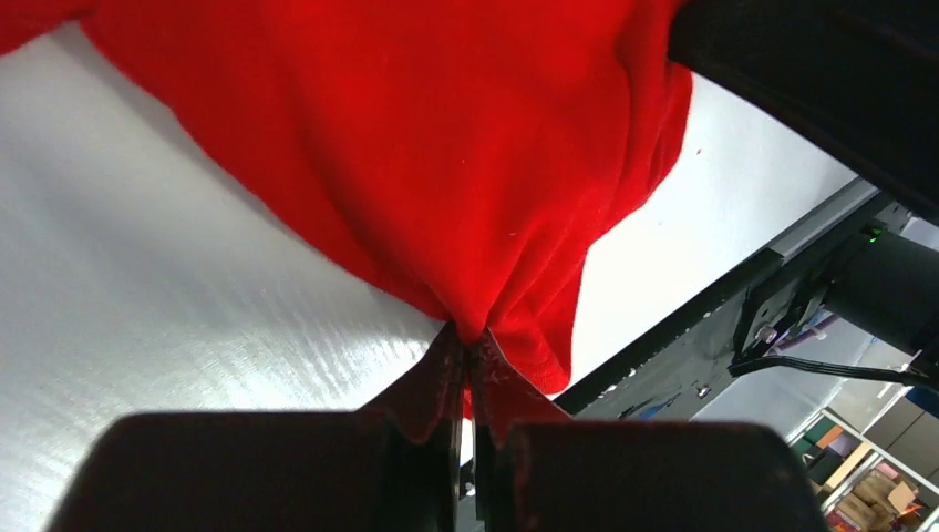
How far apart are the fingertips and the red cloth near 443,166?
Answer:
57 mm
